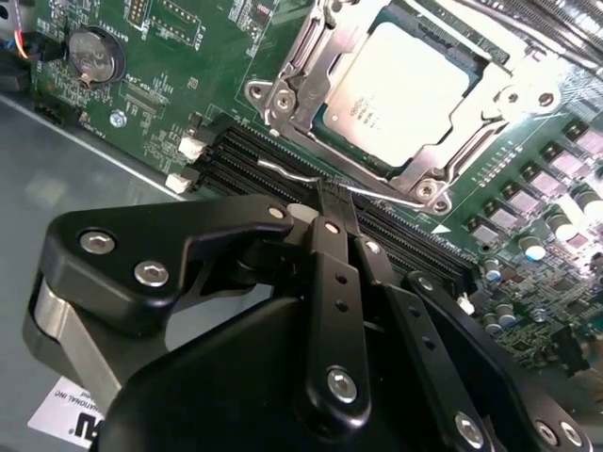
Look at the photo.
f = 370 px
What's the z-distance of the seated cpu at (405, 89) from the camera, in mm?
135
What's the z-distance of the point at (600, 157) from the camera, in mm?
141
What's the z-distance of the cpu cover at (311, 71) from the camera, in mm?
138
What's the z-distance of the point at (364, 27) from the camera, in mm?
127
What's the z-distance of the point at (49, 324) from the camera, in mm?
75
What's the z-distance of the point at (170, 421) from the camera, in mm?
54
